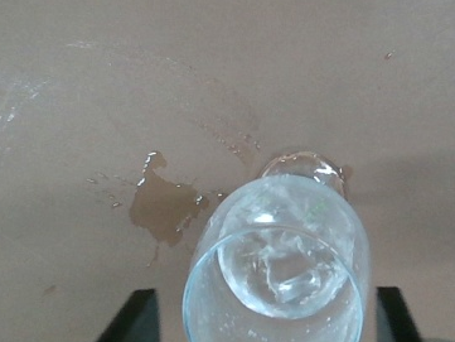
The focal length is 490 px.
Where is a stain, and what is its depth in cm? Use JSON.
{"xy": [165, 207], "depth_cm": 37.2}
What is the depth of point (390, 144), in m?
0.359
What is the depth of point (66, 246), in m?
0.379
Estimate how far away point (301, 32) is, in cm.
35.8
